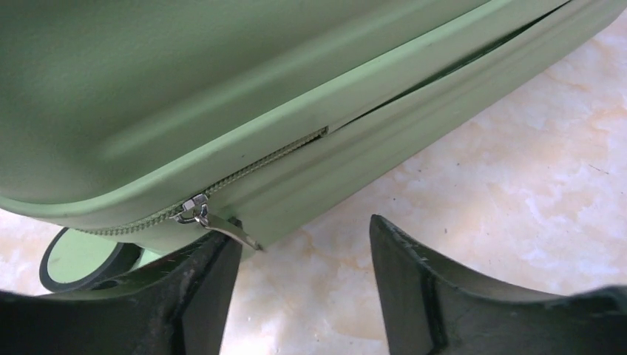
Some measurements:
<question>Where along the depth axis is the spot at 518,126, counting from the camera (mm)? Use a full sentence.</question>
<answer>In camera coordinates, the spot at 518,126 has a depth of 245 millimetres.</answer>
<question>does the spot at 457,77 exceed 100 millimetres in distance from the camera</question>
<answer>Yep</answer>
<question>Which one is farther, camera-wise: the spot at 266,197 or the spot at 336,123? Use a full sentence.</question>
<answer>When the spot at 266,197 and the spot at 336,123 are compared by camera distance, the farther is the spot at 266,197.</answer>
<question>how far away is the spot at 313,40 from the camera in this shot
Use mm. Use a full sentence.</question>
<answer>The depth of the spot at 313,40 is 85 millimetres.</answer>
